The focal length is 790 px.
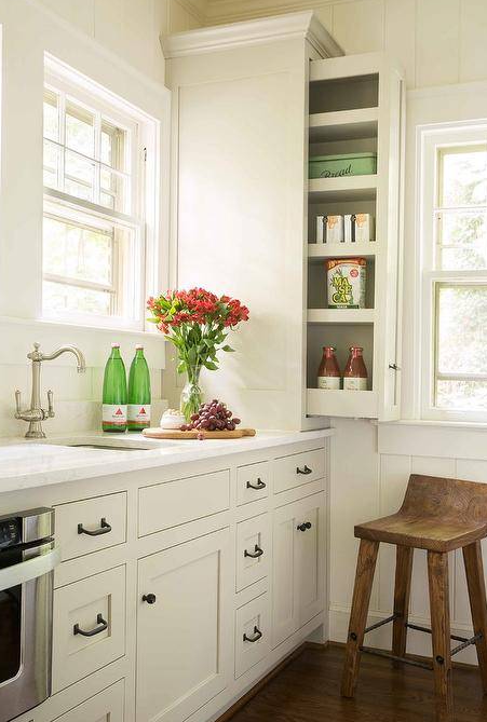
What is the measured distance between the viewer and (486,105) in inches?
128

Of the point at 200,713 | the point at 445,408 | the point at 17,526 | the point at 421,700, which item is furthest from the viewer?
the point at 445,408

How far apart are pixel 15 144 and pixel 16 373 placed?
736 mm

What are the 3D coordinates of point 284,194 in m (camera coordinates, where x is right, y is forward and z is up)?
(0.17, 3.24, 0.68)

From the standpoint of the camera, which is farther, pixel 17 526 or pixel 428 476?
pixel 428 476

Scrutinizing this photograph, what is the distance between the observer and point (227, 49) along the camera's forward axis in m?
3.35

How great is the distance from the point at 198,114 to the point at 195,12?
0.62 meters

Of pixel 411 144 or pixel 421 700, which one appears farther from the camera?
pixel 411 144

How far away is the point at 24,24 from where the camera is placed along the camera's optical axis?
2.57 m

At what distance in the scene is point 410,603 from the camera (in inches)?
131

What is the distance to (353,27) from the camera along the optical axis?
11.5 feet

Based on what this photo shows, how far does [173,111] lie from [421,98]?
1.06 m

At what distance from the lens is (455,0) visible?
3.33 meters

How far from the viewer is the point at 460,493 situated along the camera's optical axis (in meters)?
3.13

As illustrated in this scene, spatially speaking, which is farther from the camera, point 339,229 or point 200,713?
point 339,229

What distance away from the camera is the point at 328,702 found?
2787 millimetres

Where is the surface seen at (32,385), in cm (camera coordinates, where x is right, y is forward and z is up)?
(-68, 254, -8)

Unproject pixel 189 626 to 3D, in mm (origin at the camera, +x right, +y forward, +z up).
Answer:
(-157, 2290, -771)

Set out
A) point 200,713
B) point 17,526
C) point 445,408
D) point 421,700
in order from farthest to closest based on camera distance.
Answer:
point 445,408 > point 421,700 > point 200,713 > point 17,526

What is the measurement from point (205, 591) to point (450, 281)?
175 centimetres

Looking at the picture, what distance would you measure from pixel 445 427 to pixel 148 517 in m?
1.62

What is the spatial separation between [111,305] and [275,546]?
115cm

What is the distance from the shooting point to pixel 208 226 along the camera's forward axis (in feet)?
11.1
